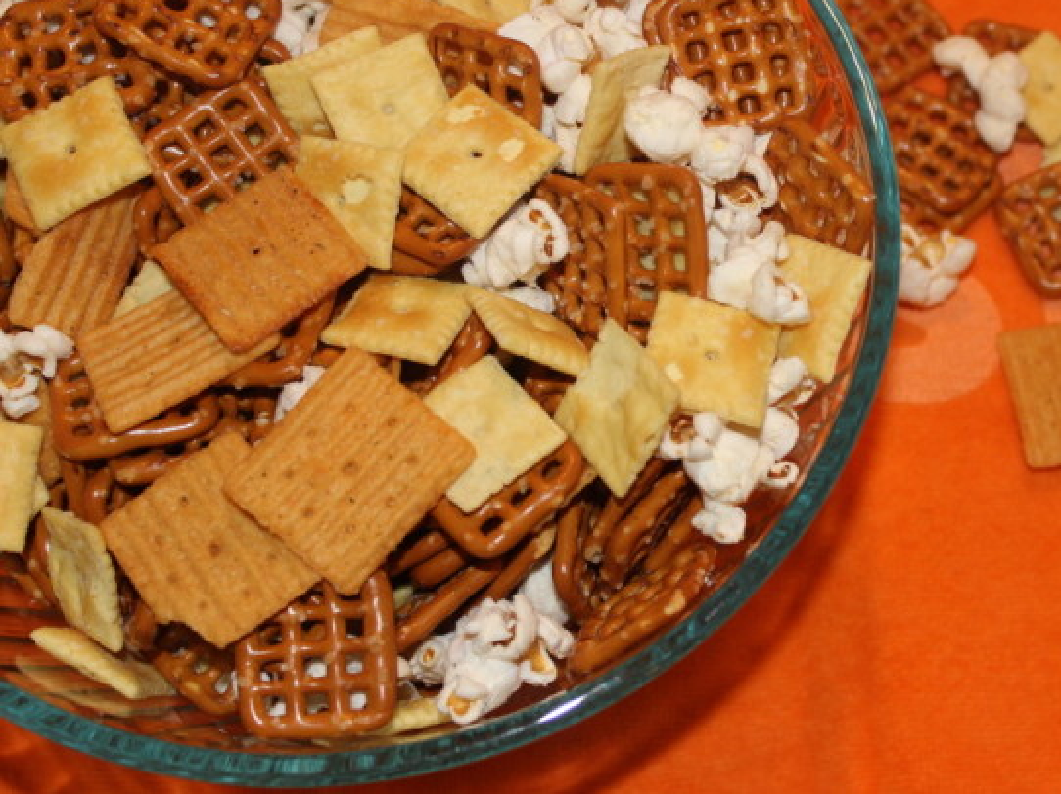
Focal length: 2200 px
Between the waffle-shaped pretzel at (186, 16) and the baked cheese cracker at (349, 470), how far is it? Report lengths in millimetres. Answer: 80 millimeters.
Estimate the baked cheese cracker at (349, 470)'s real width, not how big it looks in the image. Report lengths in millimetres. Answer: 30 millimeters.
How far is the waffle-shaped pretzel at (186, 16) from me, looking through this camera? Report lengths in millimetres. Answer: 353 millimeters.
